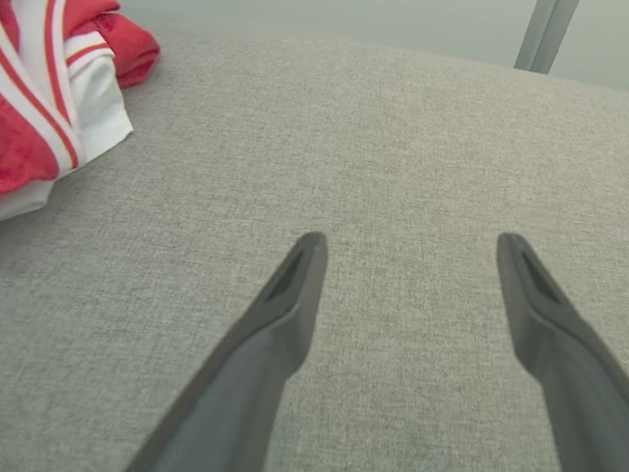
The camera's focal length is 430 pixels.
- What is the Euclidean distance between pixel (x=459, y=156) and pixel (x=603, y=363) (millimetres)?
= 197
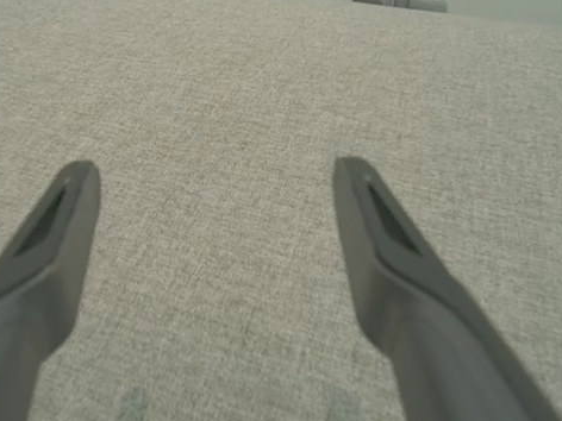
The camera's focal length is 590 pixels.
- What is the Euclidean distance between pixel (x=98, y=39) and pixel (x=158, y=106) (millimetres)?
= 68
